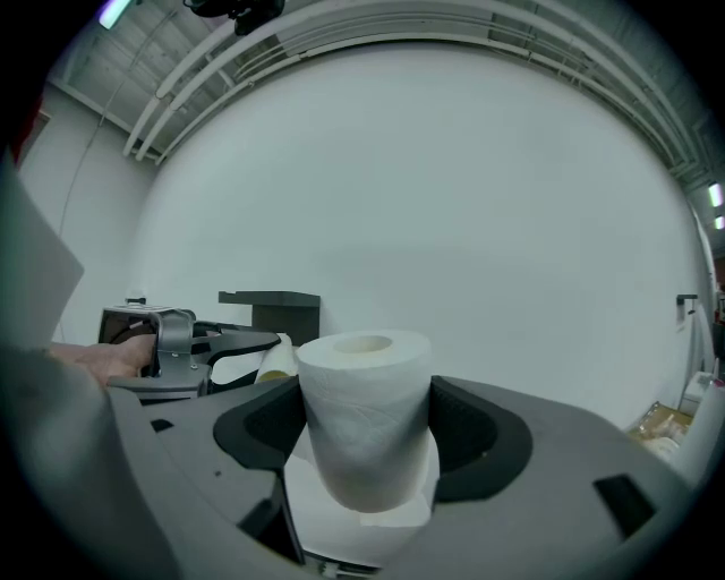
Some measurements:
Input: Estimate the camera's range to the surface at column 406, row 409. (in inches) Return JSON.
Output: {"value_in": 2.6}
Input: Is the black wall holder at pixel column 272, row 300 at less than 20 in from the camera? Return JSON.
Output: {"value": true}
Input: What's the spatial distance between the black wall holder at pixel column 272, row 300 and the full new white roll at pixel column 366, row 414? (in inches) Return JSON.
Output: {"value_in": 8.3}
Input: quick q: the surface at column 286, row 164 farther from cam than the full new white roll at pixel column 366, row 414? Return JSON.
Output: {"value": true}
